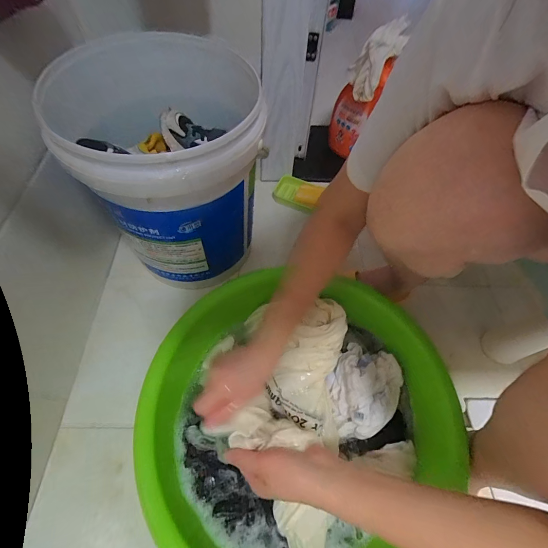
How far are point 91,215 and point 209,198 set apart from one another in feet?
0.813

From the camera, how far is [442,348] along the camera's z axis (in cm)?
62.9

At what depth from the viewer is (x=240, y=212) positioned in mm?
538

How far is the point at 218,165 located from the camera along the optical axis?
385mm

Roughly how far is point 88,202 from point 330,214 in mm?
413

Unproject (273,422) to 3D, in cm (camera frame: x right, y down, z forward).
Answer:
(-0.1, 19.7, 39.8)

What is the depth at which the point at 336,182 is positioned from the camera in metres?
0.385

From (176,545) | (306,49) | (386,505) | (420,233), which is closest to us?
(420,233)

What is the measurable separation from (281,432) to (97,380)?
1.315 ft

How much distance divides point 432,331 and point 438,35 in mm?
571

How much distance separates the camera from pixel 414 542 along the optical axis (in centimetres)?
26.6

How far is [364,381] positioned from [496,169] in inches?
14.01

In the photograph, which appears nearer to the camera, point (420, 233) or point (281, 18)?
point (420, 233)

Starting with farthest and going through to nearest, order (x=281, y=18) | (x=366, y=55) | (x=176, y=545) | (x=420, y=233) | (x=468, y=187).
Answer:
(x=366, y=55), (x=281, y=18), (x=176, y=545), (x=420, y=233), (x=468, y=187)

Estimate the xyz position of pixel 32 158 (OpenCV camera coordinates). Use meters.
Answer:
(-0.341, -0.164, 0.423)

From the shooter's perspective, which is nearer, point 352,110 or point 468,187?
point 468,187

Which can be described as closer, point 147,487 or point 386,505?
point 386,505

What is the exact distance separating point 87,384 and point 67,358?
0.197 ft

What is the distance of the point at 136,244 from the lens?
20.89 inches

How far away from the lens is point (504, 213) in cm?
19.4

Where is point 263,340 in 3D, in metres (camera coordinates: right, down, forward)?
(-0.014, 0.096, 0.432)

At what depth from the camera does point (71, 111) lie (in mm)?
512

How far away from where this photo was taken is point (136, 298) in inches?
25.42
